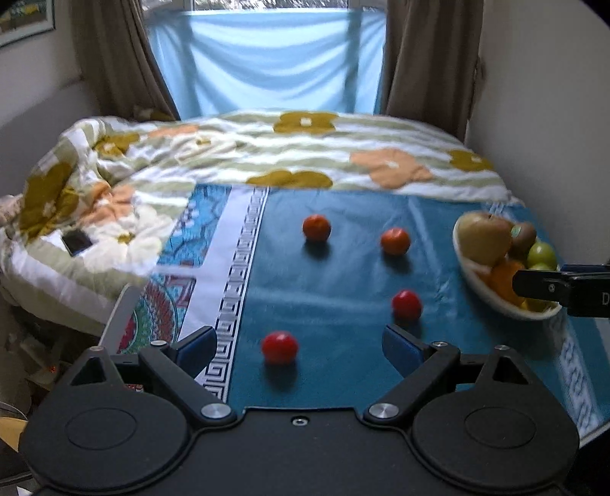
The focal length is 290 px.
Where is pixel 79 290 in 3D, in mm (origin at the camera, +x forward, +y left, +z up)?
(549, 549, -62)

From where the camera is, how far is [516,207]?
0.45 m

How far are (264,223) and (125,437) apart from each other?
36.8 centimetres

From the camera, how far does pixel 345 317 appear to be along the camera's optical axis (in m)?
0.30

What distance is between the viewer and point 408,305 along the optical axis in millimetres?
282

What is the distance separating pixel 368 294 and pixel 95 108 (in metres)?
1.76

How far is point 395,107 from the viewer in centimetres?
131.9

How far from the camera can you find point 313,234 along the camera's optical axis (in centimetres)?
35.9

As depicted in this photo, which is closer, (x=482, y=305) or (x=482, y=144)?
(x=482, y=305)

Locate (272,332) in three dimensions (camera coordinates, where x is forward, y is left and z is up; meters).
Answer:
(0.260, 0.026, -0.063)

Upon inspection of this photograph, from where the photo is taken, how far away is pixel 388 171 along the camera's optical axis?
34.55 inches

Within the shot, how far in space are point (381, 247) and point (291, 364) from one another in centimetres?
19.9

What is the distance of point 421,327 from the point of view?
0.28 metres

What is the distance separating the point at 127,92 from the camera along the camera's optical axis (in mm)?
1235

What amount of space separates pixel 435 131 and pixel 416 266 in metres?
1.20

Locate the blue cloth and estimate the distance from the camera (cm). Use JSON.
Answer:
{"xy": [343, 275], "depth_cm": 33.7}

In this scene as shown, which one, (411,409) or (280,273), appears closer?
(411,409)

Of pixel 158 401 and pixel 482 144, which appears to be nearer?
pixel 158 401
